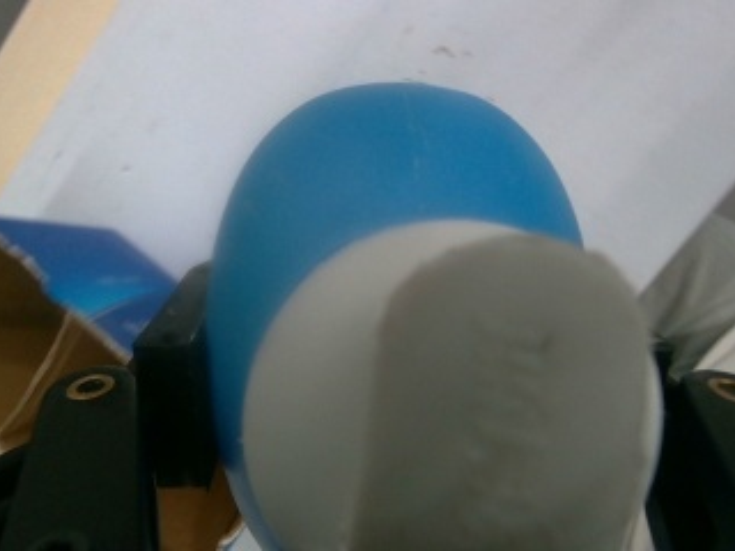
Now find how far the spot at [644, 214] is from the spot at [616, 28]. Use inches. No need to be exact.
6
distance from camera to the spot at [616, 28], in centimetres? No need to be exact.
40
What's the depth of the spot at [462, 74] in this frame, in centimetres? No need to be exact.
41
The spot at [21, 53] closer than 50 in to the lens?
Yes
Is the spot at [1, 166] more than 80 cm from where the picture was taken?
No
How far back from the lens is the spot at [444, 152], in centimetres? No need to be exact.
8
